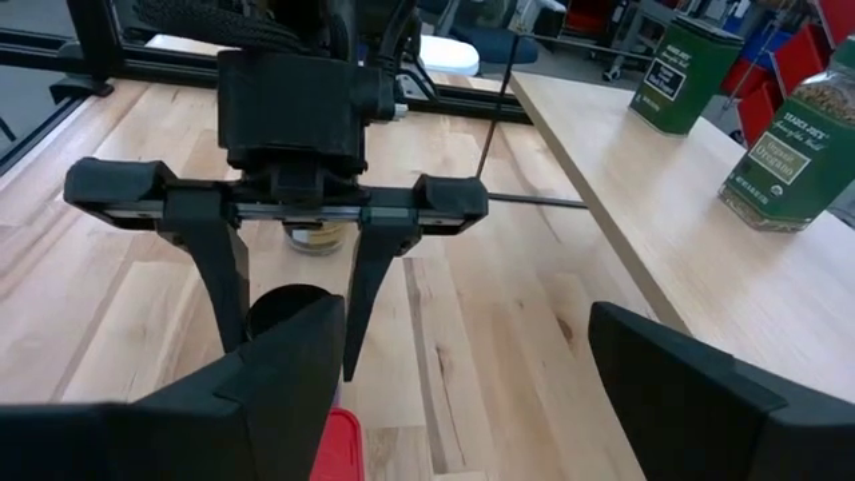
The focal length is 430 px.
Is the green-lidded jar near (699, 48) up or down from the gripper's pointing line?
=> up
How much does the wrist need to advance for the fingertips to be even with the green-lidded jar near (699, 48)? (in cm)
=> roughly 27.2 centimetres
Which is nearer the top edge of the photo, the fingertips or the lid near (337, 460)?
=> the fingertips
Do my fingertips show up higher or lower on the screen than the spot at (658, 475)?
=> higher
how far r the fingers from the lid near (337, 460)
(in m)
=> roughly 0.117 metres
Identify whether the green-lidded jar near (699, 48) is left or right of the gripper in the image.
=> right
